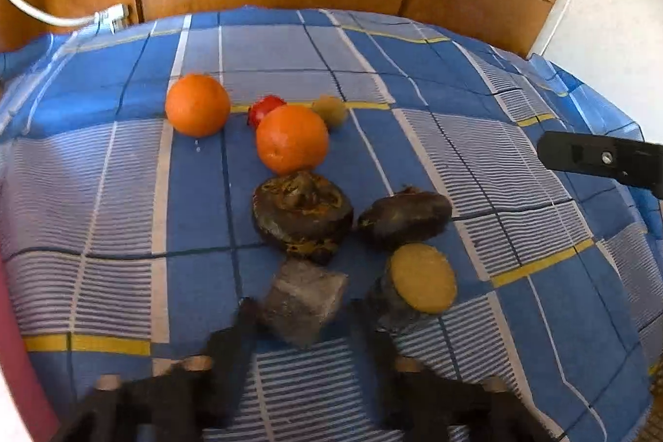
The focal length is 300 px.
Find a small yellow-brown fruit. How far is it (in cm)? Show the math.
Position in the image: (332, 108)
Edge pixels: (320, 96), (343, 123)
Apparent size = sqrt((343 - 320)**2 + (123 - 96)**2) = 35 px
True size ~ 2.3 cm
Distance = focal length * true size / apparent size = 300 * 2.3 / 35 = 19.7 cm
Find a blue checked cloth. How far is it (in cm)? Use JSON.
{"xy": [134, 249], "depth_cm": 13.1}
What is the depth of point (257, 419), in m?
0.10
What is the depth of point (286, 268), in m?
0.11
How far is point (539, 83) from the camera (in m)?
0.37
